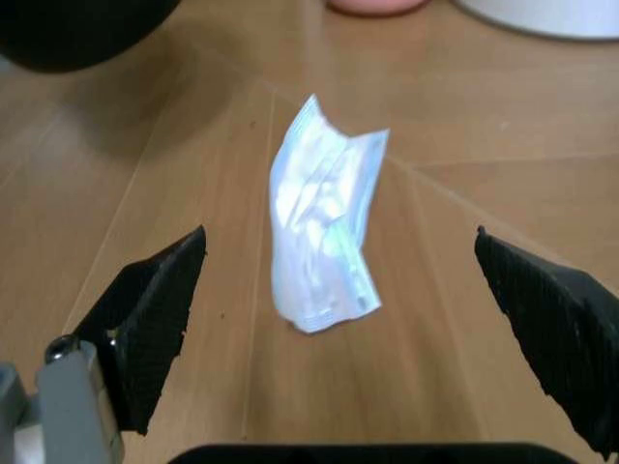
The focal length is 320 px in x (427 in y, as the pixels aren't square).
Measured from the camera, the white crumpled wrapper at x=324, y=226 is 23.0 cm away.
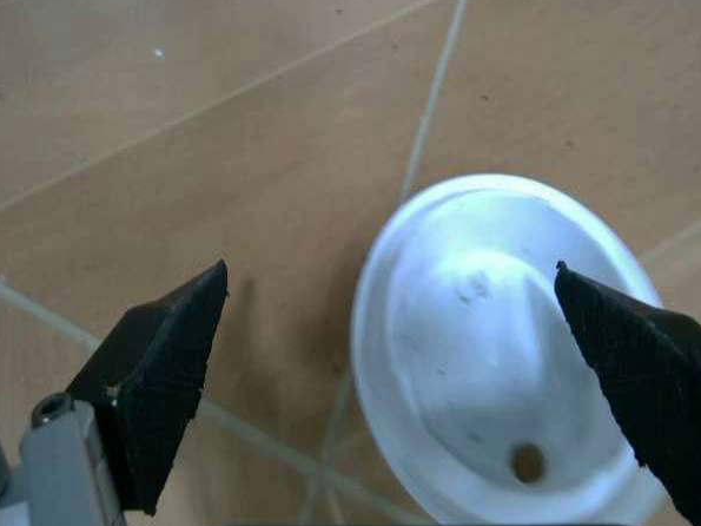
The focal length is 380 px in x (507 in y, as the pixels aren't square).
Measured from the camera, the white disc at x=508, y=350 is 13.8 cm away.
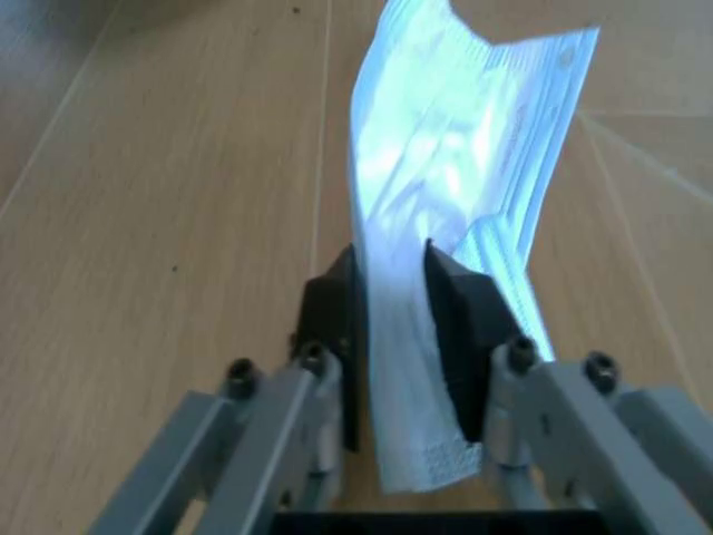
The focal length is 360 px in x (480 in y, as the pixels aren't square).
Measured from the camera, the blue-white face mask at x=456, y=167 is 15.3 cm away.
